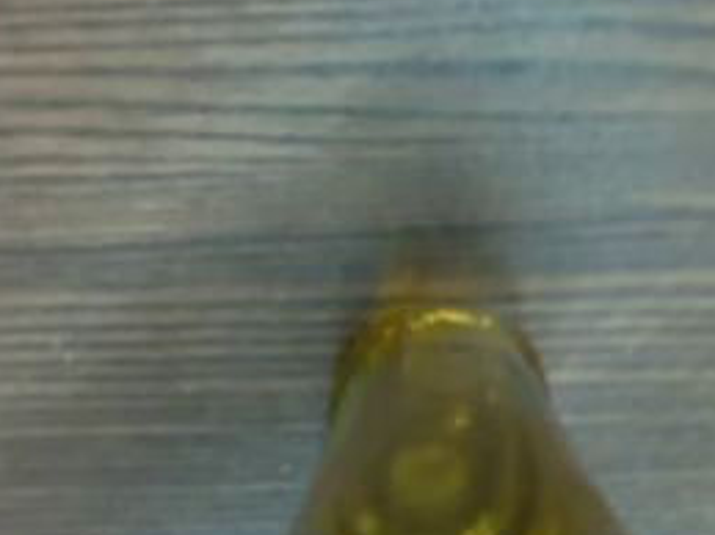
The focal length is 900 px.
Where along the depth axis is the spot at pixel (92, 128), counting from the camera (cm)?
About 19.6 cm.
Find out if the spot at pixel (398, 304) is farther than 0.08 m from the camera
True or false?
true
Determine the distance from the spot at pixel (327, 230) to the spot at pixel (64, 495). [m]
They're about 0.082 m apart.
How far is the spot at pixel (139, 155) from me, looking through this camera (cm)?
Depth: 19.5 cm.
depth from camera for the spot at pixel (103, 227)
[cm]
The depth is 19.7 cm.
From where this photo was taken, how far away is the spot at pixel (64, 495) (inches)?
Looks like 8.0 in.
